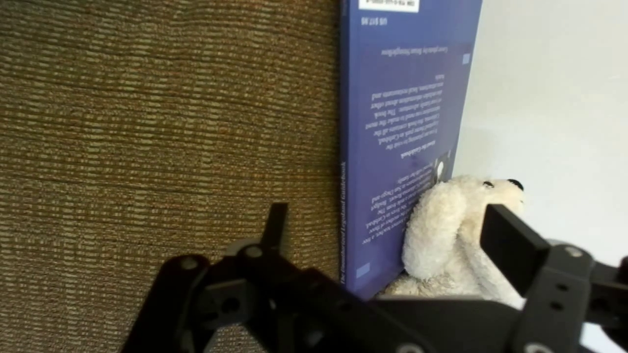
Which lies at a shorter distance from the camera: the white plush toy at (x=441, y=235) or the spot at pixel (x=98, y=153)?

spot at pixel (x=98, y=153)

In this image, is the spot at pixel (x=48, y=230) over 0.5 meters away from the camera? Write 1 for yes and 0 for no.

0

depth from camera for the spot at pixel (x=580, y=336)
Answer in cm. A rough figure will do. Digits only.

7

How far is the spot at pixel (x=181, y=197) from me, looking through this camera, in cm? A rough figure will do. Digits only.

20

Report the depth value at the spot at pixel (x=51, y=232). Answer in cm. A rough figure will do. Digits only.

20

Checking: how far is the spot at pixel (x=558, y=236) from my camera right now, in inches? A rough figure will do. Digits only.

15

